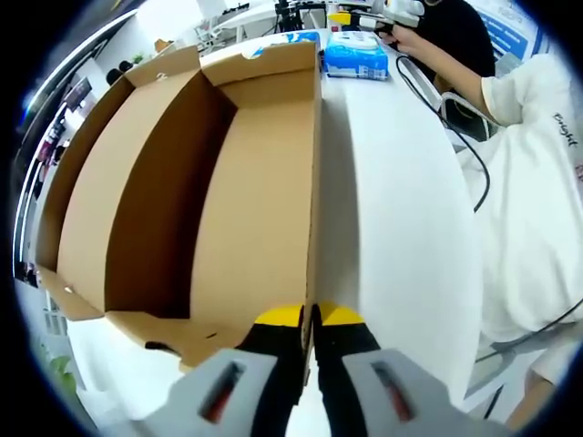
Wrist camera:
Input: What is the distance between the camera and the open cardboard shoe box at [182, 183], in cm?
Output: Maybe 17 cm.
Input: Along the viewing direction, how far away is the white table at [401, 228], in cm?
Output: The depth is 16 cm.
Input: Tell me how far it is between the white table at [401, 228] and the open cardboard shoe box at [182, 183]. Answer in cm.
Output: It's about 22 cm.
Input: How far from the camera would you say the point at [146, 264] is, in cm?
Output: Roughly 12 cm from the viewpoint.
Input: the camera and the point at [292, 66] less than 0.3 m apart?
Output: Yes
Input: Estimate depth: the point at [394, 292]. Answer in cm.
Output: It's about 14 cm away.
